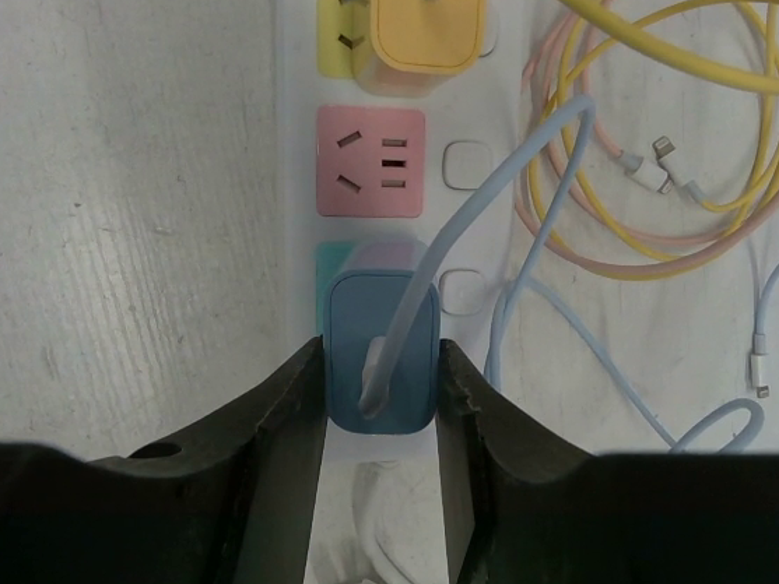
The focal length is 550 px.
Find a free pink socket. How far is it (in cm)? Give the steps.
Location: (369, 162)
Endpoints: (369, 217), (372, 108)
Size in the image = √((372 − 369)² + (217 − 108)²) = 109 px
Physical size ≈ 3.4 cm
Distance = focal length × physical size ÷ size in the image = 550 × 3.4 ÷ 109 = 17.2 cm
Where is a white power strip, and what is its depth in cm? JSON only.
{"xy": [476, 106], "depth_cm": 18.2}
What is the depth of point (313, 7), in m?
0.168
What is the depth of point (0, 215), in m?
0.178
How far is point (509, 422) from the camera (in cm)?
8.8
